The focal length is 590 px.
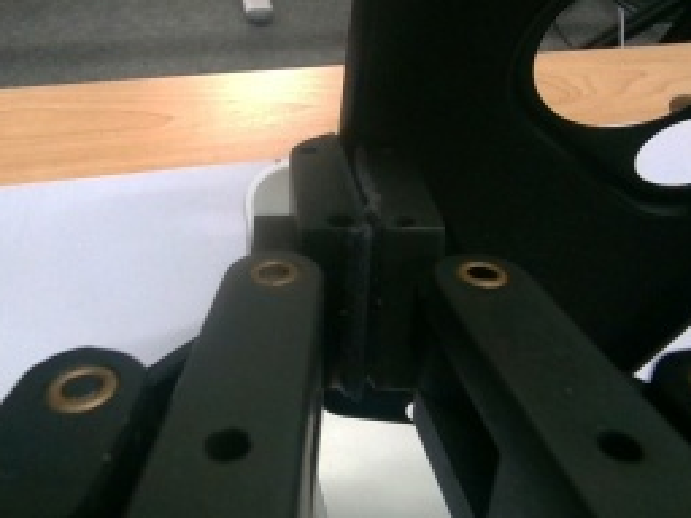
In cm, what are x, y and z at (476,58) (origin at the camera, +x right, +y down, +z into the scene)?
(2.4, -3.7, 10.9)

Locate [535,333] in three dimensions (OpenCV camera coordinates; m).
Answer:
(0.022, 0.009, 0.070)

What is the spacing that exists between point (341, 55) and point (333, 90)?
1.067 meters

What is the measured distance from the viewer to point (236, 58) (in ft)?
4.347

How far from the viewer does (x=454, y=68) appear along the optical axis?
0.110m

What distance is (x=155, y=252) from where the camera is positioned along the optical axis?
0.948 ft

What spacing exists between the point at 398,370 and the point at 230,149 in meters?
0.293

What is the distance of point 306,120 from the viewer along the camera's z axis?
0.388 m

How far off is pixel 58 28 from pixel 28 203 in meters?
1.192

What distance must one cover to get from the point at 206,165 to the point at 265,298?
293mm

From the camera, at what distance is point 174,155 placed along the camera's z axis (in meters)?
0.352

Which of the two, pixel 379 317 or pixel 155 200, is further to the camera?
pixel 155 200

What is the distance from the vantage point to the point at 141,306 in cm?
27.2

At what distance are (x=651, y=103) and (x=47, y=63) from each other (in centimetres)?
118.1

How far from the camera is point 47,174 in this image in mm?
328

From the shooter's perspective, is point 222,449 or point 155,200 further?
point 155,200

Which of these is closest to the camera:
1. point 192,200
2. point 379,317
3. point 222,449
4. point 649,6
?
point 222,449

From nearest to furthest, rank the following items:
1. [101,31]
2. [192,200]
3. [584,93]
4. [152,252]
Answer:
[152,252], [192,200], [584,93], [101,31]

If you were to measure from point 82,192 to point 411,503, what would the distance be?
0.221m

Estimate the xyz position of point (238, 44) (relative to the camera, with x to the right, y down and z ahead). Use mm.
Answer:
(-253, -508, 1353)

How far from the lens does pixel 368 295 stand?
9.3cm

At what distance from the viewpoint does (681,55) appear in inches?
20.18

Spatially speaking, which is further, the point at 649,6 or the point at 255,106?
the point at 649,6
